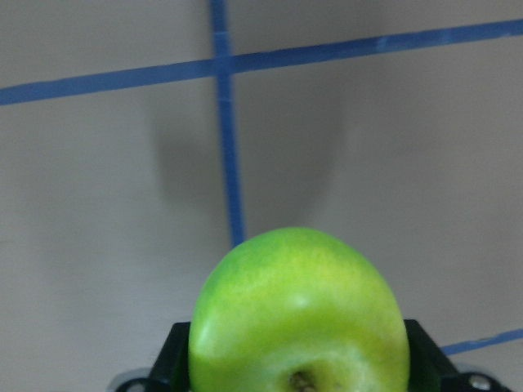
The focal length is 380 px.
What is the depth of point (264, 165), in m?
0.24
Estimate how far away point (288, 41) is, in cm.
22.6
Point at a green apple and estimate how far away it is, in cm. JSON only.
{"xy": [297, 314], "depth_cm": 14.1}
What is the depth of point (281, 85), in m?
0.23
